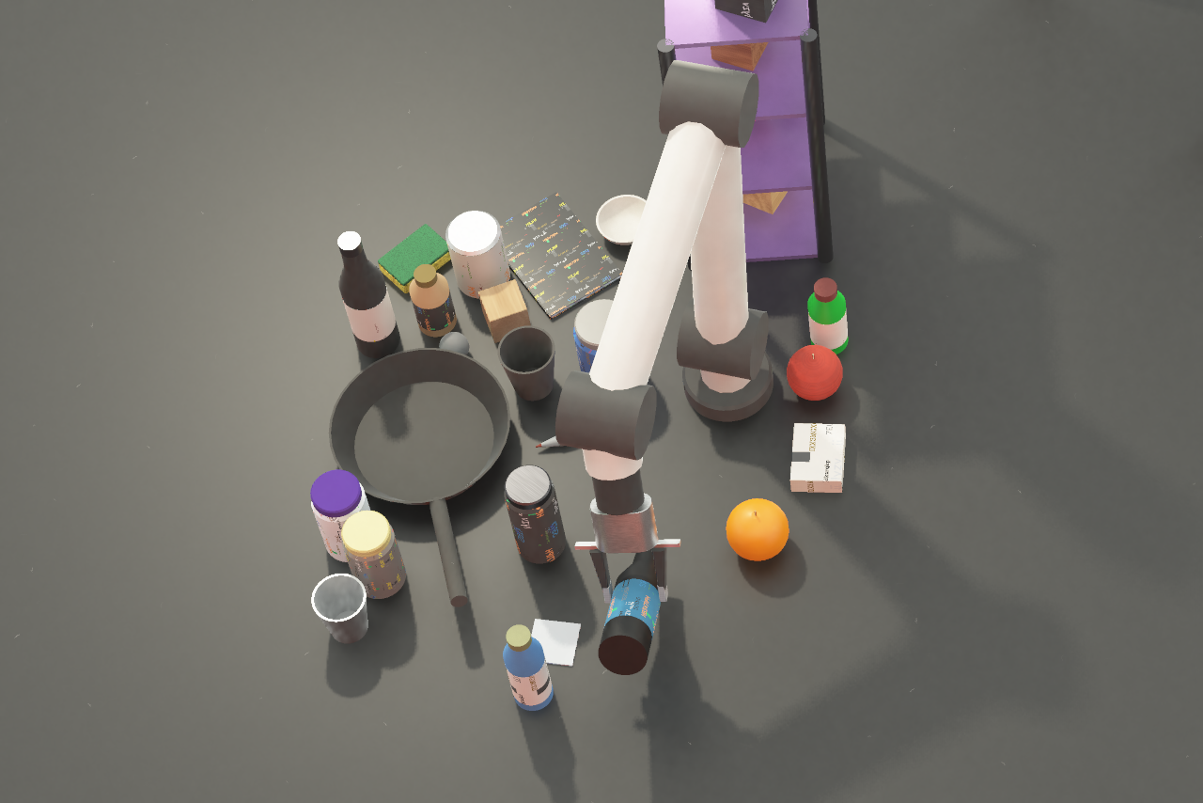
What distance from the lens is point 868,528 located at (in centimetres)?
402.7

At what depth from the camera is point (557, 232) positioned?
431.6 cm

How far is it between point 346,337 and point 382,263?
0.114 m

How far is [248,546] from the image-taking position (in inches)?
161.76

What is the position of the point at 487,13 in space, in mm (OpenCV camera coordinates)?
(-164, -558, 4549)

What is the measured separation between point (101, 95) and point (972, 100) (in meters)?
1.245

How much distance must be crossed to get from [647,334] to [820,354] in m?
0.450

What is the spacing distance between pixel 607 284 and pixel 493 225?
0.593 ft

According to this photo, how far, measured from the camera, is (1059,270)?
13.808 feet

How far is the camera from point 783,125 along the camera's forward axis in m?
4.182

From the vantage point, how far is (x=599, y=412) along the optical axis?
3701 mm

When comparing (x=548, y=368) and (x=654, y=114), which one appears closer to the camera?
(x=548, y=368)

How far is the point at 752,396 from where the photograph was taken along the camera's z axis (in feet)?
13.488

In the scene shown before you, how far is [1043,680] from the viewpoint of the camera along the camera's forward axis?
12.752 ft

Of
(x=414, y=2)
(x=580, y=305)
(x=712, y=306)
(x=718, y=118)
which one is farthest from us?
(x=414, y=2)

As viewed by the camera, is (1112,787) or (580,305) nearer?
(1112,787)

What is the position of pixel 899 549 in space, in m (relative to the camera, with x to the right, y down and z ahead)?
(0.378, 0.188, 4.006)
